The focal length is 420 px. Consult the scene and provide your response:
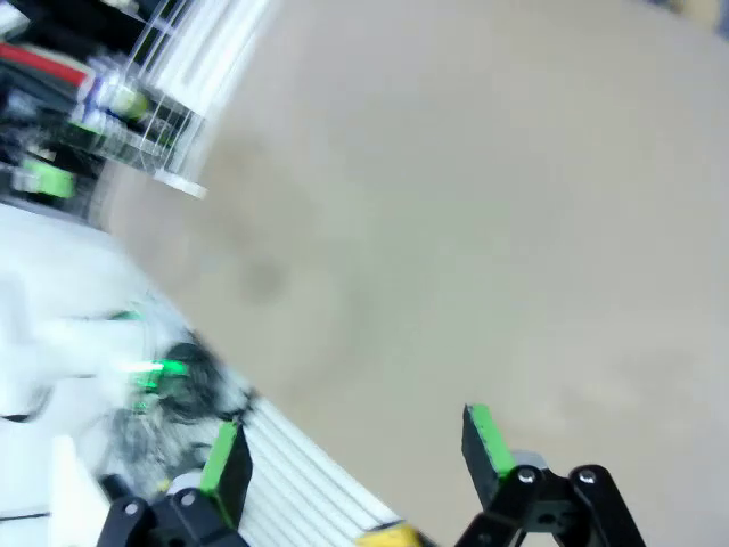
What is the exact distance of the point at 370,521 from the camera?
1.885ft

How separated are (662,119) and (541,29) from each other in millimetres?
144

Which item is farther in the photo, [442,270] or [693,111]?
[442,270]

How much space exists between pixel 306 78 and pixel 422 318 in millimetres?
350

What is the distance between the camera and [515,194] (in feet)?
1.107

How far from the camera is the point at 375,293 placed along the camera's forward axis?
42.7cm

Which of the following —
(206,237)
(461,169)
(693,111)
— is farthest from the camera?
(206,237)

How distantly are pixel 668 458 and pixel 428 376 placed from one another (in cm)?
23.3

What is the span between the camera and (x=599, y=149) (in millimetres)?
290

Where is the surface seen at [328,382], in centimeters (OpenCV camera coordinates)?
(-3.4, 10.9, 46.1)

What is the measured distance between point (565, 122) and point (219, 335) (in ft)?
1.742

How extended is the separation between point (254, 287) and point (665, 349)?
0.479 meters

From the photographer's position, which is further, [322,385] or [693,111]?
[322,385]

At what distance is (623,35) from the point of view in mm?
265

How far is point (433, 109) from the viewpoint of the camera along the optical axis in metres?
0.388

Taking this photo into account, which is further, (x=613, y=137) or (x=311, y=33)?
(x=311, y=33)

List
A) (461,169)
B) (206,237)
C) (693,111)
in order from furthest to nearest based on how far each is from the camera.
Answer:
1. (206,237)
2. (461,169)
3. (693,111)

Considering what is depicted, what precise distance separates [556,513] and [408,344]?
31.5 cm

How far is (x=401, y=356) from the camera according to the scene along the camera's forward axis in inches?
15.93

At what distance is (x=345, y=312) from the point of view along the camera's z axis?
1.478 feet

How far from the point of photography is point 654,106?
257mm

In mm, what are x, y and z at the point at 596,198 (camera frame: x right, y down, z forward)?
(192, -71, 293)

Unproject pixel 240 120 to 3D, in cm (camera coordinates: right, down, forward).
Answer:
(-18.1, -25.6, 58.9)
